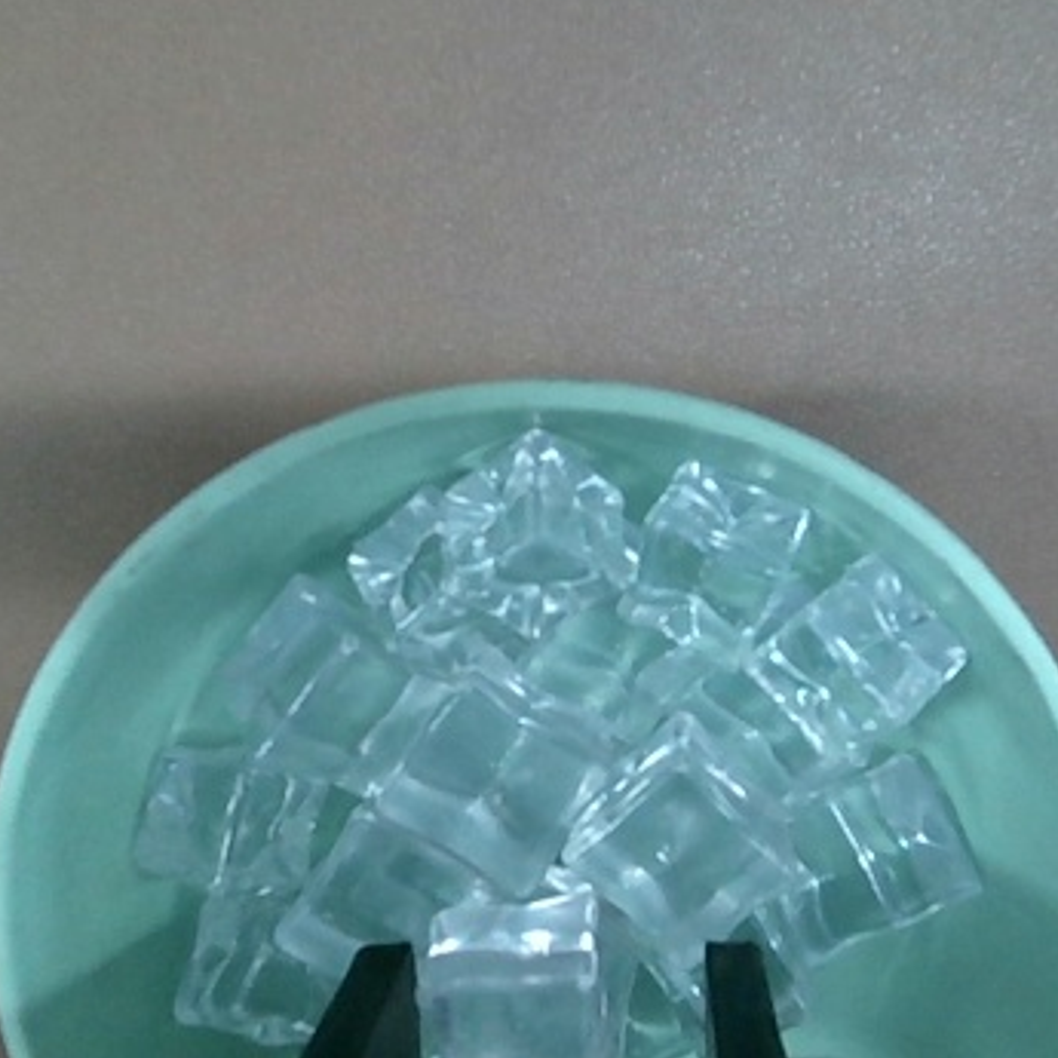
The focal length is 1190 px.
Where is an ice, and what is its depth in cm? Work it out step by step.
Position in the image: (878, 838)
Endpoints: (824, 790), (884, 927)
Size in the image = sqrt((884 - 824)**2 + (927 - 790)**2) = 150 px
True size ~ 2.0 cm
Distance = focal length * true size / size in the image = 1190 * 2.0 / 150 = 15.9 cm
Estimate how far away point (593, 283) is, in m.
0.178
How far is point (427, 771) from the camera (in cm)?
15.9
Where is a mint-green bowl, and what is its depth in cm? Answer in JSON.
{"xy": [979, 1007], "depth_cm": 15.5}
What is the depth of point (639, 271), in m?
0.177
